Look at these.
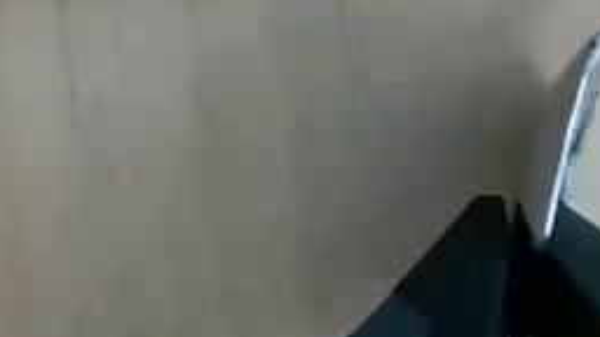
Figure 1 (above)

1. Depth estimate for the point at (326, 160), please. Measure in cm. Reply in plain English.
Maybe 11.2 cm.
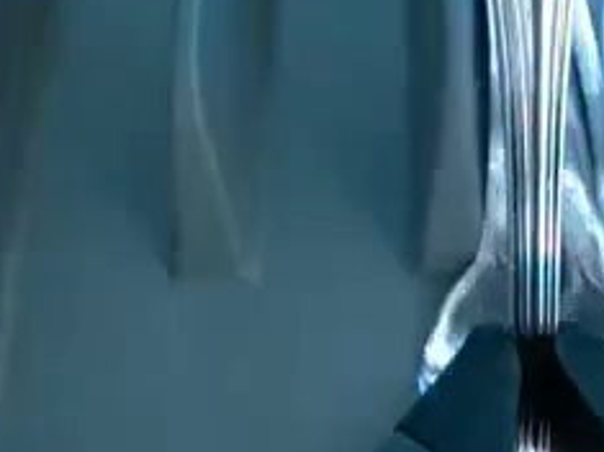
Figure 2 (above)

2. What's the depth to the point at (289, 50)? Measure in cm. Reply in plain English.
I'd estimate 23.6 cm.
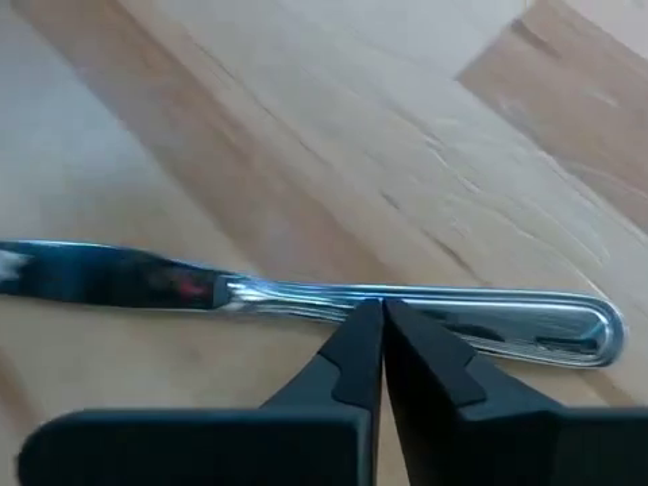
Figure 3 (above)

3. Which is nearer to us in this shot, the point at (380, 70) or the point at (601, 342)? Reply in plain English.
Pretty sure it's the point at (601, 342).
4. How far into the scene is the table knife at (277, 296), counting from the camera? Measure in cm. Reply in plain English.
Looks like 13.0 cm.
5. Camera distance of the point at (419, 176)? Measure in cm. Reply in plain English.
13.4 cm from the camera.
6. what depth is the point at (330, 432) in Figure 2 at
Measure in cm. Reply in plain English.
It's about 20.0 cm away.
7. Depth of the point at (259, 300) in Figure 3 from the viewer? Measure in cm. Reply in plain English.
That's 13.1 cm.
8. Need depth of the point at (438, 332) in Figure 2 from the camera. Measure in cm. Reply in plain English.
About 20.1 cm from the camera.
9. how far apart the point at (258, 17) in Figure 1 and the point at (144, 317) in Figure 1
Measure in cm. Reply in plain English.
approx 4.4 cm
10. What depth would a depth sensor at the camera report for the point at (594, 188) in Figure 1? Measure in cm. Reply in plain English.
Estimated at 12.0 cm.
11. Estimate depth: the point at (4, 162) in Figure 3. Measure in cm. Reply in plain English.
About 15.8 cm.
